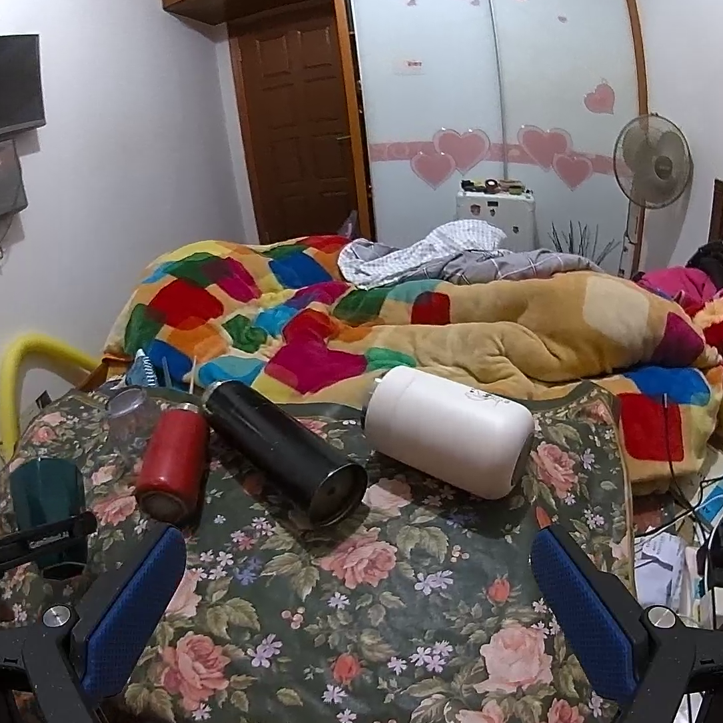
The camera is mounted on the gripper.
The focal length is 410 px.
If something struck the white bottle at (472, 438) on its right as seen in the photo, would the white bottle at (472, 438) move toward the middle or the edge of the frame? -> The middle.
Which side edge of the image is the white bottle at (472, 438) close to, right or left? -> Right.
